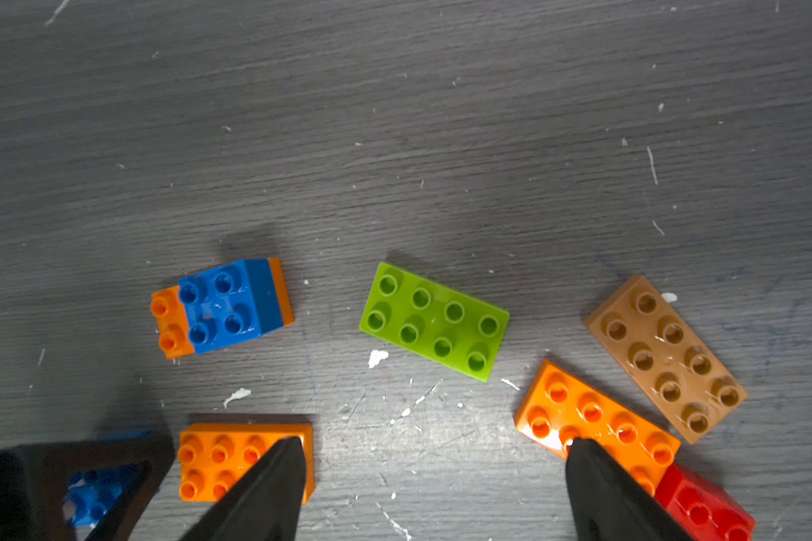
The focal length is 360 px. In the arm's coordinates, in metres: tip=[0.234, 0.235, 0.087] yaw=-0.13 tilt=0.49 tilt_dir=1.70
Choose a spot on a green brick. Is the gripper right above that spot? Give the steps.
Green brick: pixel (433, 322)
Where the gripper would land: (469, 374)
Gap right in the image ≈ -0.016 m
Gap up in the image ≈ 0.020 m
Image right, in the arm's axes = (cos(yaw), sin(yaw)) = (cos(-0.13), sin(-0.13)) = (0.992, -0.130)
Image up, in the arm's axes = (-sin(yaw), cos(yaw)) = (0.130, 0.992)
Move = gap right × image right + gap up × image up = -0.016 × (0.992, -0.130) + 0.020 × (0.130, 0.992) = (-0.013, 0.022) m
New position = tip + move = (0.234, 0.235) + (-0.013, 0.022) = (0.221, 0.257) m
Distance to move = √((-0.013)² + 0.022²) = 0.026 m
Lined up (within 0.02 m)? 0.026 ≥ 0.02, so no
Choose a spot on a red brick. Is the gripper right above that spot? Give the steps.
Red brick: pixel (706, 511)
Where the gripper would land: (469, 374)
Gap right in the image ≈ 0.095 m
Gap up in the image ≈ -0.045 m
Image right, in the arm's axes = (cos(yaw), sin(yaw)) = (cos(-0.13), sin(-0.13)) = (0.992, -0.130)
Image up, in the arm's axes = (-sin(yaw), cos(yaw)) = (0.130, 0.992)
Move = gap right × image right + gap up × image up = 0.095 × (0.992, -0.130) + (-0.045) × (0.130, 0.992) = (0.088, -0.057) m
New position = tip + move = (0.234, 0.235) + (0.088, -0.057) = (0.322, 0.178) m
Distance to move = √(0.088² + (-0.057)²) = 0.105 m
Lined up (within 0.02 m)? 0.105 ≥ 0.02, so no
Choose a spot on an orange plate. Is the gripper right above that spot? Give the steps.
Orange plate: pixel (594, 419)
Where the gripper would land: (469, 374)
Gap right in the image ≈ 0.054 m
Gap up in the image ≈ -0.017 m
Image right, in the arm's axes = (cos(yaw), sin(yaw)) = (cos(-0.13), sin(-0.13)) = (0.992, -0.130)
Image up, in the arm's axes = (-sin(yaw), cos(yaw)) = (0.130, 0.992)
Move = gap right × image right + gap up × image up = 0.054 × (0.992, -0.130) + (-0.017) × (0.130, 0.992) = (0.051, -0.024) m
New position = tip + move = (0.234, 0.235) + (0.051, -0.024) = (0.285, 0.211) m
Distance to move = √(0.051² + (-0.024)²) = 0.056 m
Lined up (within 0.02 m)? 0.056 ≥ 0.02, so no
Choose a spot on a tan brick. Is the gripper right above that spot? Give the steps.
Tan brick: pixel (667, 357)
Where the gripper would land: (469, 374)
Gap right in the image ≈ 0.084 m
Gap up in the image ≈ 0.008 m
Image right, in the arm's axes = (cos(yaw), sin(yaw)) = (cos(-0.13), sin(-0.13)) = (0.992, -0.130)
Image up, in the arm's axes = (-sin(yaw), cos(yaw)) = (0.130, 0.992)
Move = gap right × image right + gap up × image up = 0.084 × (0.992, -0.130) + 0.008 × (0.130, 0.992) = (0.084, -0.003) m
New position = tip + move = (0.234, 0.235) + (0.084, -0.003) = (0.318, 0.232) m
Distance to move = √(0.084² + (-0.003)²) = 0.084 m
Lined up (within 0.02 m)? 0.084 ≥ 0.02, so no
